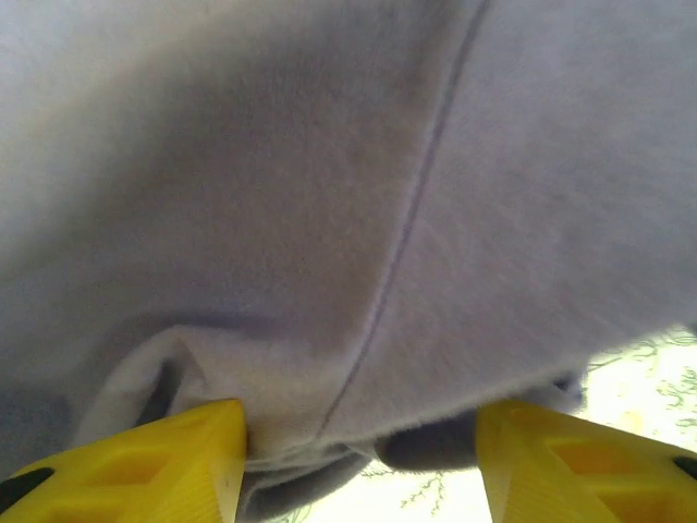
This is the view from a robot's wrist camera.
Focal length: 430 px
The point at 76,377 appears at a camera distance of 11.9cm.
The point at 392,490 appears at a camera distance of 16.0cm.
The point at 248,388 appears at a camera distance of 8.7cm.
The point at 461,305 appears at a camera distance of 7.5cm.
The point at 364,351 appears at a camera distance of 8.1cm.
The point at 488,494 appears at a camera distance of 8.7cm.
